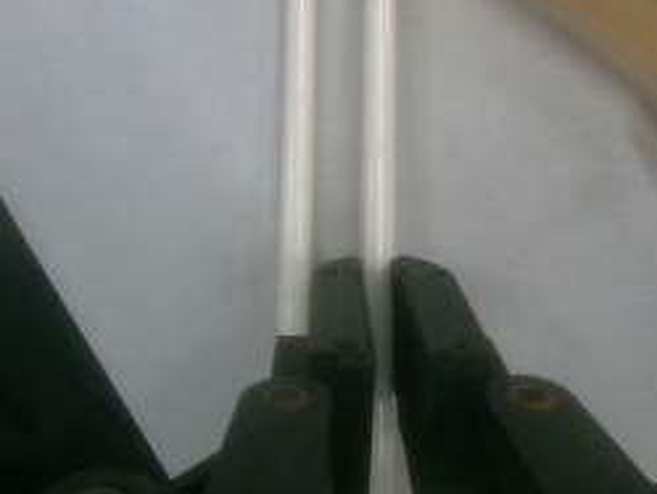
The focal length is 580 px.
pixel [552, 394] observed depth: 2.7 in
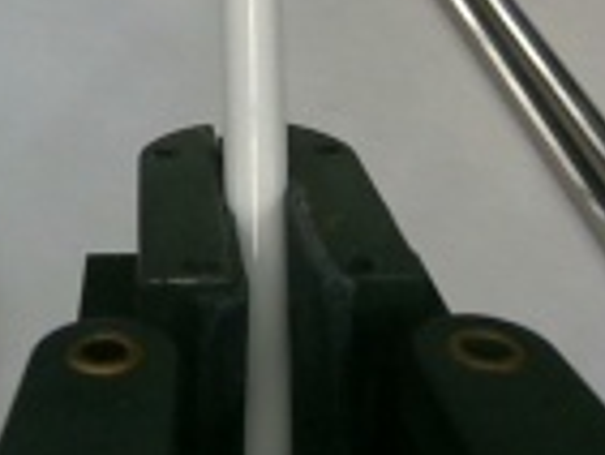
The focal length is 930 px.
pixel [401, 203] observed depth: 7.3 in
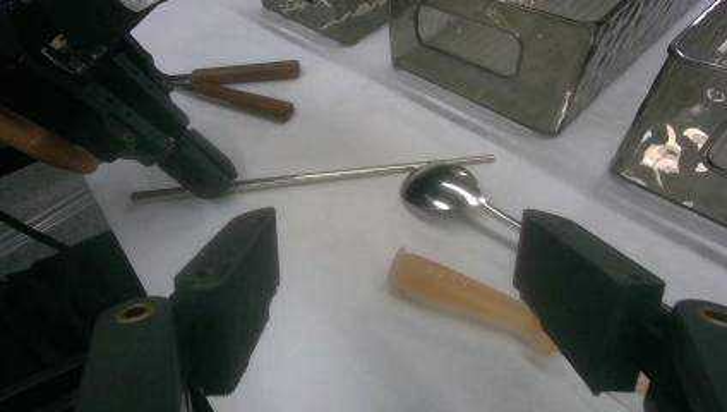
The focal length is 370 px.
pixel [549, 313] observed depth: 3.4 in
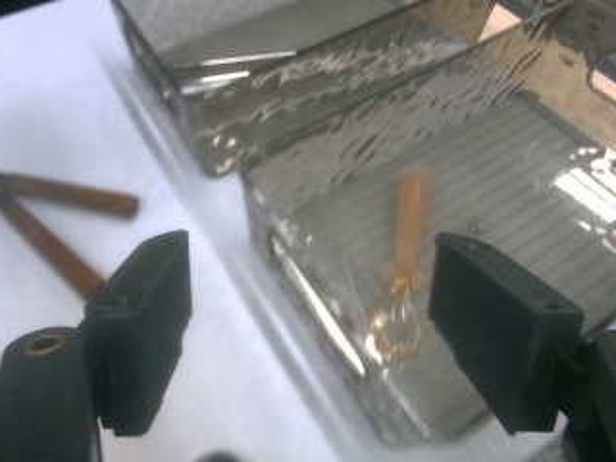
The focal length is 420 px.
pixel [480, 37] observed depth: 13.8 in
